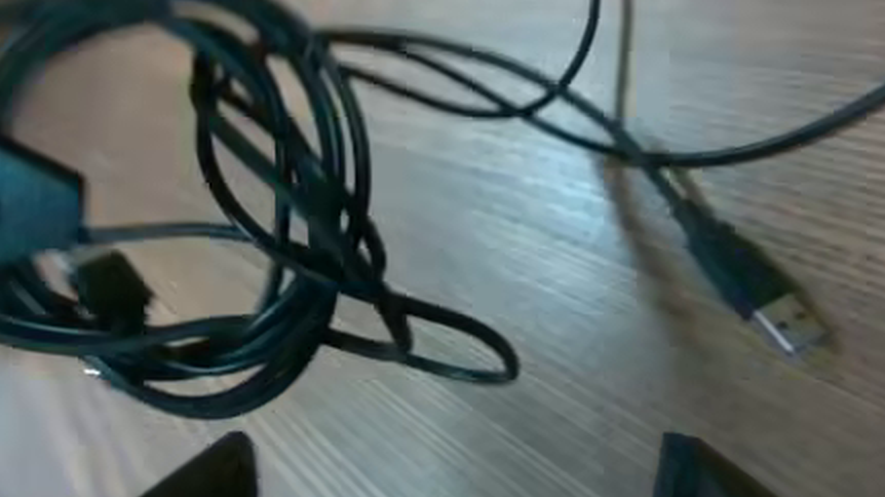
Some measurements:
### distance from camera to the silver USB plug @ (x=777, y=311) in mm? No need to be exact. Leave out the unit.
174

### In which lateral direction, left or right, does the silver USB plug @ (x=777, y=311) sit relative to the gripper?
right

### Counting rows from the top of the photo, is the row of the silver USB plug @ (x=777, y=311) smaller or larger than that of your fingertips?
smaller

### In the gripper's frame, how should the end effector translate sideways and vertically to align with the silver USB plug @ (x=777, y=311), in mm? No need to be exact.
right 81 and down 22

